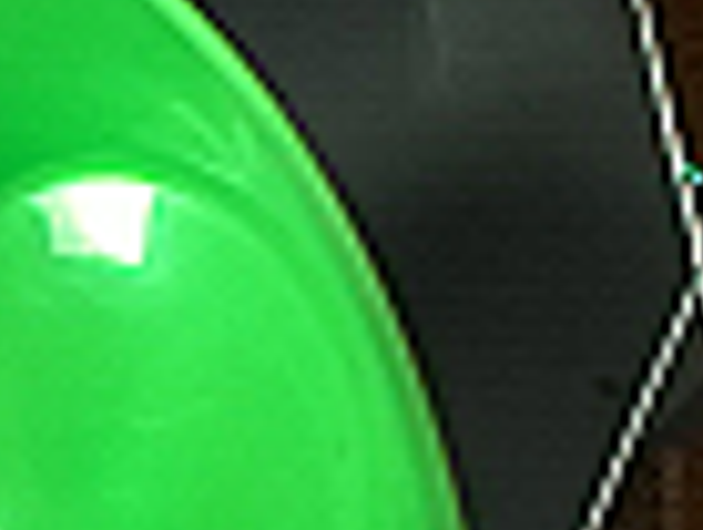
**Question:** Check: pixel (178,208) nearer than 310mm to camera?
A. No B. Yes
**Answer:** B

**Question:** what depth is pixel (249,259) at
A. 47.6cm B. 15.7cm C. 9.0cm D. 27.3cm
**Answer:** B

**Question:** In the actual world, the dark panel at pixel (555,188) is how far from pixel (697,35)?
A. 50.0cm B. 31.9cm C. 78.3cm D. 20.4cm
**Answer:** B

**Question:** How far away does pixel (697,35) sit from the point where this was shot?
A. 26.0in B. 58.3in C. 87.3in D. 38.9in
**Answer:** A

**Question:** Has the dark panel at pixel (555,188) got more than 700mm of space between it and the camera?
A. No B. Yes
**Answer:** A

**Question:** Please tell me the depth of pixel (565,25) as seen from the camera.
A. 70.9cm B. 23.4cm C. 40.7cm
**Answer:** C

